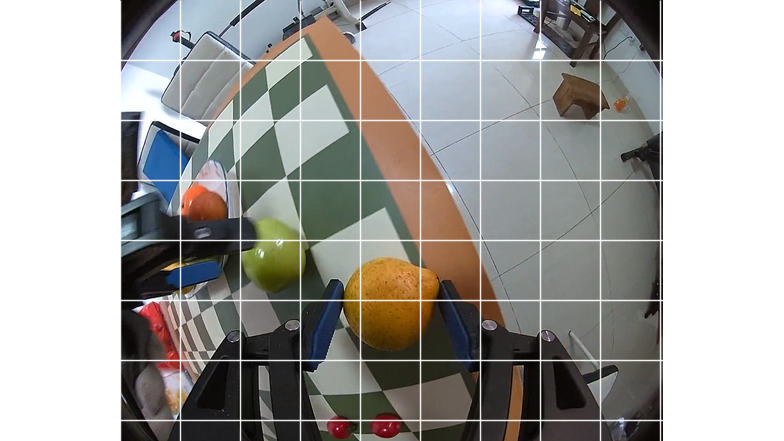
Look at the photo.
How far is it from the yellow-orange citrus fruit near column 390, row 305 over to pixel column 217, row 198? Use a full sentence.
As the crow flies, the yellow-orange citrus fruit near column 390, row 305 to pixel column 217, row 198 is 211mm.

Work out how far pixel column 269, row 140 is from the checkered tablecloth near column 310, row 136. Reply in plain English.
Straight-line distance, pixel column 269, row 140 to the checkered tablecloth near column 310, row 136: 62mm.

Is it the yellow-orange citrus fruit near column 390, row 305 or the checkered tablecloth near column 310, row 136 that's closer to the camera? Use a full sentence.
Comparing the yellow-orange citrus fruit near column 390, row 305 and the checkered tablecloth near column 310, row 136, the smaller distance from the camera belongs to the yellow-orange citrus fruit.

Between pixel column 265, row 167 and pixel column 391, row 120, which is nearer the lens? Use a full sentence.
Of pixel column 391, row 120 and pixel column 265, row 167, the one in front from the camera's view is pixel column 391, row 120.

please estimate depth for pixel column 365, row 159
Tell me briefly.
The scene depth at pixel column 365, row 159 is 161mm.

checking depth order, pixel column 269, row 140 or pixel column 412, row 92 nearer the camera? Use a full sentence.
Between pixel column 412, row 92 and pixel column 269, row 140, the nearer to the camera turns out to be pixel column 269, row 140.

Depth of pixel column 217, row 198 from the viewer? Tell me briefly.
The camera is separated from pixel column 217, row 198 by 165mm.

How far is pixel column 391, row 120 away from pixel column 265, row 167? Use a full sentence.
As the crow flies, pixel column 391, row 120 to pixel column 265, row 167 is 144mm.

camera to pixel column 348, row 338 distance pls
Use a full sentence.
From where the picture was taken, pixel column 348, row 338 is about 164mm away.

